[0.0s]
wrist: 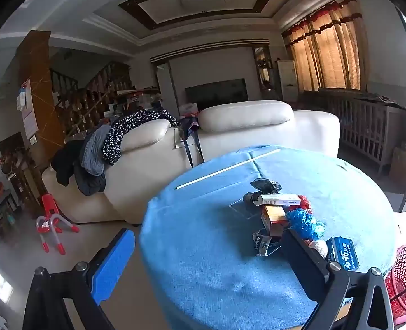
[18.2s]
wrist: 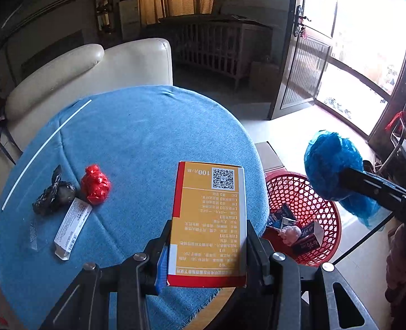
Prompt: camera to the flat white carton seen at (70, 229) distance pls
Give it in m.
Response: 0.23 meters.

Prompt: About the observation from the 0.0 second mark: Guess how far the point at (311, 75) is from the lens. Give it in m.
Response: 3.13 meters.

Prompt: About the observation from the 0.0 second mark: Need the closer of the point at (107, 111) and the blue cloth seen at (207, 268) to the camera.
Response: The blue cloth seen at (207, 268).

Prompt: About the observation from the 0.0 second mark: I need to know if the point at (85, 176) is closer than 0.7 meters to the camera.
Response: Nope.

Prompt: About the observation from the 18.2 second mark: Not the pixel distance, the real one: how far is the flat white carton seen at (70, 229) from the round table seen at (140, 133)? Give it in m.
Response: 0.28 meters.

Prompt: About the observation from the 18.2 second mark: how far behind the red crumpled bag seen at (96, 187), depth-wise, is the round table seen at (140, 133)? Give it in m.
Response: 0.14 meters.

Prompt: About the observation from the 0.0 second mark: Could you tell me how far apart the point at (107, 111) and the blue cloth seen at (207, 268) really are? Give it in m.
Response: 3.81 meters.

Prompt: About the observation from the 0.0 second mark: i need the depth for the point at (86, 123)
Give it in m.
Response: 2.48 meters.

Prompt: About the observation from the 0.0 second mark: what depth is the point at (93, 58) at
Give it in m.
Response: 3.32 meters.

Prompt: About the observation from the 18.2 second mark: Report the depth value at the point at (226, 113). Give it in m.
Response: 0.46 meters.

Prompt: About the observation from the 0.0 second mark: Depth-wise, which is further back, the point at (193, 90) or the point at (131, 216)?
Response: The point at (193, 90).

